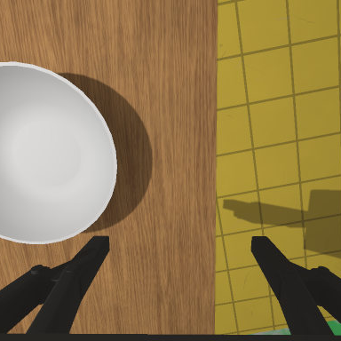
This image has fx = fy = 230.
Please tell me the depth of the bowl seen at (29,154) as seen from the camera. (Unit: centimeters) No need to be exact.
Somewhere near 25 cm.
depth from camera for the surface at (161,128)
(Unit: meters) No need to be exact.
Roughly 0.25 m from the viewpoint.
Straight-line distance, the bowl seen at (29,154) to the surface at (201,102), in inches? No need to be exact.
Somewhere around 8 in.
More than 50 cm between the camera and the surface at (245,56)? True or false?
false
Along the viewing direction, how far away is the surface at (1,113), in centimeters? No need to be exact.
24 cm or so.
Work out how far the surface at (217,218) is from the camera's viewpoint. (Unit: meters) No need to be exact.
I'd estimate 0.27 m.
